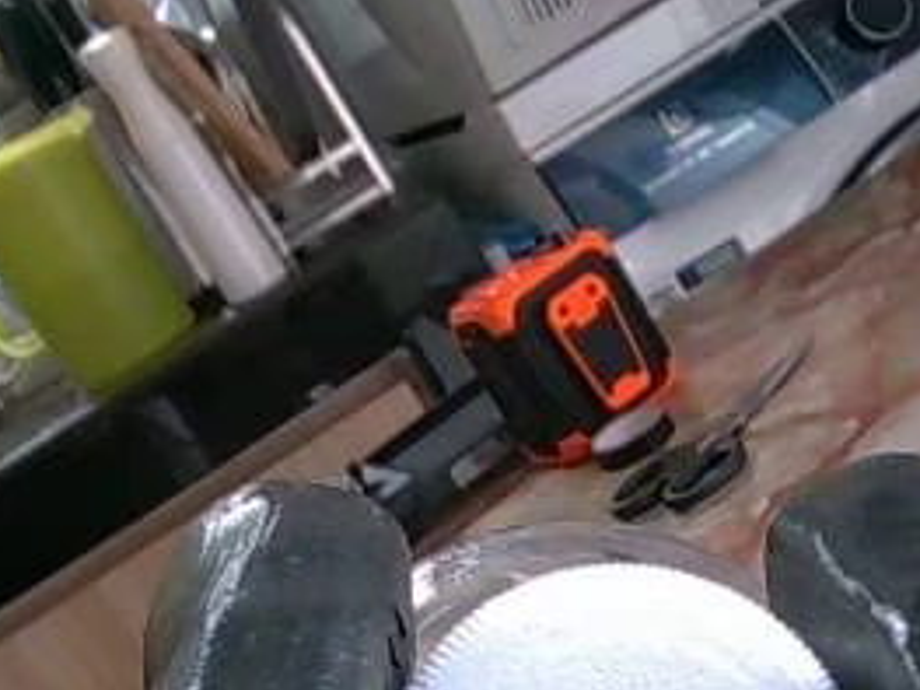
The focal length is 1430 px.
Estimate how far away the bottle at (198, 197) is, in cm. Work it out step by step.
Actual size ≈ 22.0 cm
Endpoints: (88, 46), (265, 290)
Apparent size = √((265 - 88)² + (290 - 46)²) = 301 px
Distance from the camera = focal length × actual size / apparent size = 1430 × 22.0 / 301 = 104.5 cm
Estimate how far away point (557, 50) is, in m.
0.998
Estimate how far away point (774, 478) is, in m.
0.545
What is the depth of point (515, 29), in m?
0.988
